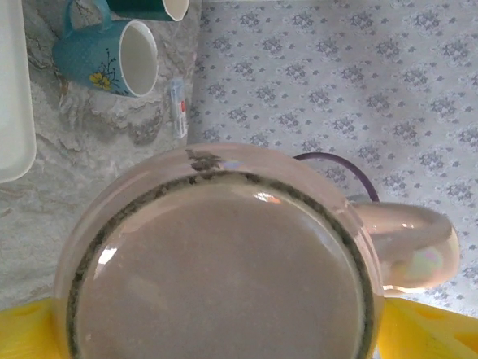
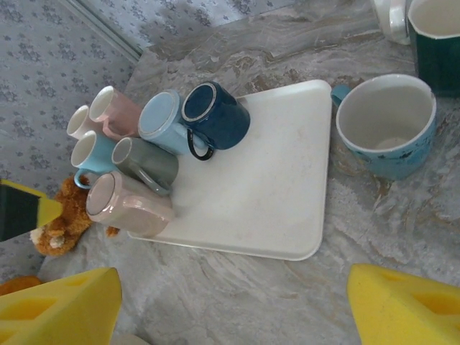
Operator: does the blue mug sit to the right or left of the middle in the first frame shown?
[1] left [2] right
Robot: 1
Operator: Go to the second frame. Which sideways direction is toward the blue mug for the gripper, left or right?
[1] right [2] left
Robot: 1
